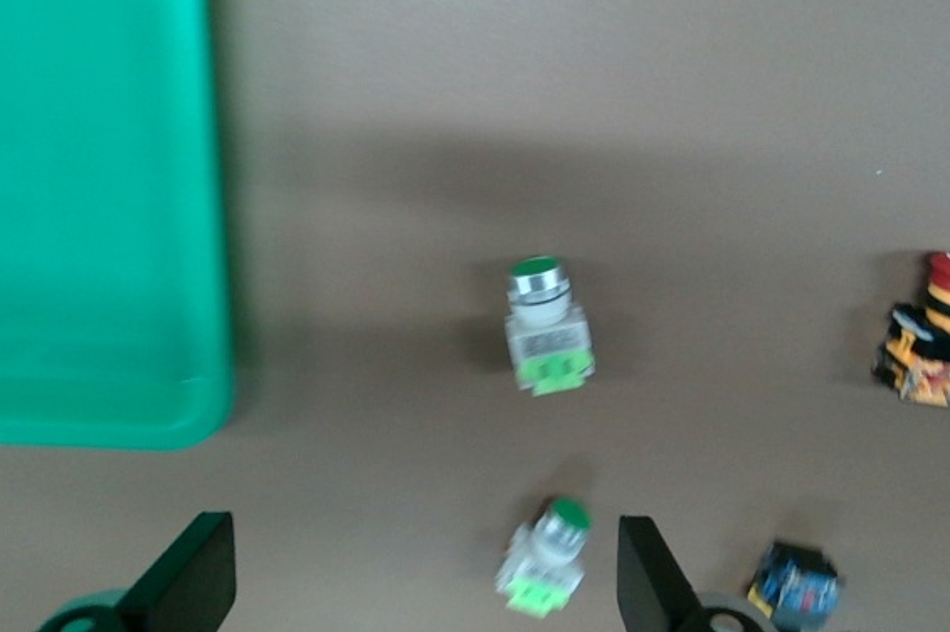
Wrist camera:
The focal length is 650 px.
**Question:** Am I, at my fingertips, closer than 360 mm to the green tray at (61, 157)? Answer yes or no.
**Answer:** yes

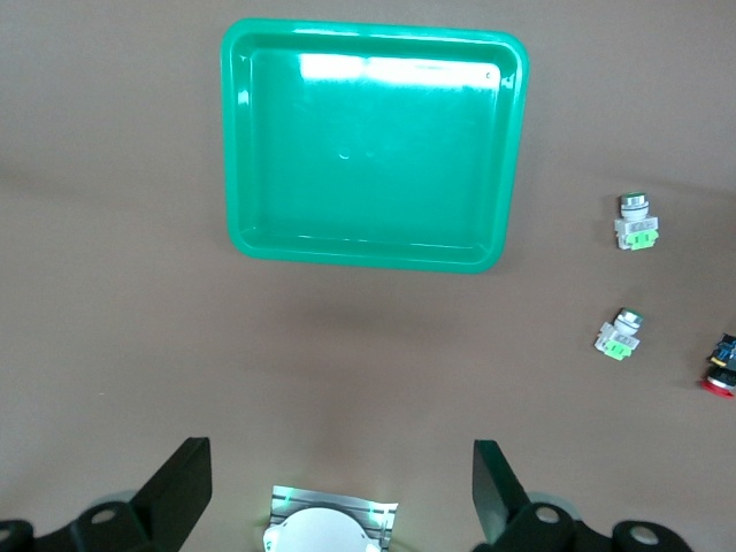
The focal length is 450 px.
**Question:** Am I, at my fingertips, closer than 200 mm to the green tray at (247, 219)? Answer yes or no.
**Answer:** no

